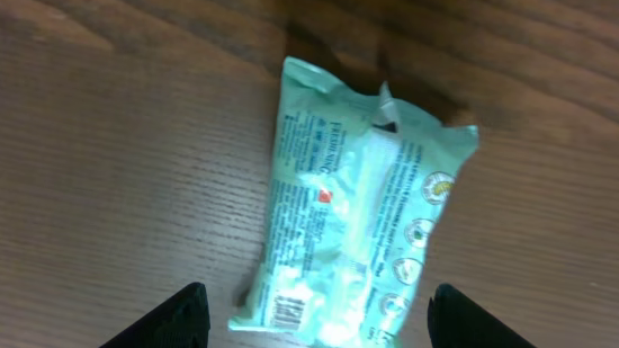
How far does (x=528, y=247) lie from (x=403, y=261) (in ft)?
0.254

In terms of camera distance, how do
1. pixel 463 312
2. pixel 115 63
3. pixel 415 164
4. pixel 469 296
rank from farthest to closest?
pixel 469 296, pixel 115 63, pixel 415 164, pixel 463 312

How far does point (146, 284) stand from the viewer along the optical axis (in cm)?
18.6

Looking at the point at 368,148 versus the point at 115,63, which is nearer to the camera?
the point at 368,148

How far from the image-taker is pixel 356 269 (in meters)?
0.151

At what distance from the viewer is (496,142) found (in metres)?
0.165

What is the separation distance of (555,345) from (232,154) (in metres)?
0.198

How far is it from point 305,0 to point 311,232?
0.095 metres

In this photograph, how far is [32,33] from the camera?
0.155m

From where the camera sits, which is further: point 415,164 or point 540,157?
point 540,157

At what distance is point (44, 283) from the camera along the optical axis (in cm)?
18.7

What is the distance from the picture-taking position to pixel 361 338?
6.42 inches

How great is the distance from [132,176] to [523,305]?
0.207 metres

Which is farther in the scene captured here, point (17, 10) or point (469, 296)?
point (469, 296)

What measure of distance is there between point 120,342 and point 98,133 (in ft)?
0.420

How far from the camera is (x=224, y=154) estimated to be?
0.552 feet

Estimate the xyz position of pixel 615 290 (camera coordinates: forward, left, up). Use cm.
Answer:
(18.4, -15.8, -6.0)

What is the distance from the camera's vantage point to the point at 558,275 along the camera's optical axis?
0.598 feet

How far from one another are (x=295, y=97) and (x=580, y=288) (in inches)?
6.91

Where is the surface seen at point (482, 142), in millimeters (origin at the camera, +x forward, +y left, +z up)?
(165, -79, 14)

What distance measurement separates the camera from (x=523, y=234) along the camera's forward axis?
0.177 metres

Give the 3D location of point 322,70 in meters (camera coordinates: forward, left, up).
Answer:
(0.145, -0.005, 0.041)

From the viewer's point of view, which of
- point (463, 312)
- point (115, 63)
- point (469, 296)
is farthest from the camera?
point (469, 296)
